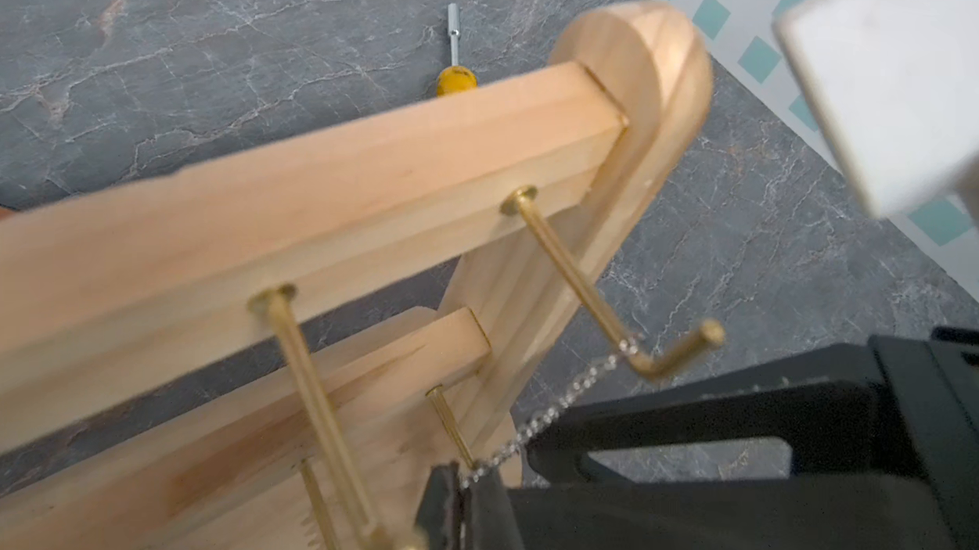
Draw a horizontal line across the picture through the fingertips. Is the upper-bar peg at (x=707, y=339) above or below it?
Above
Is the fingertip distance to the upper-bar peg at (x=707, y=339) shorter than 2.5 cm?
No
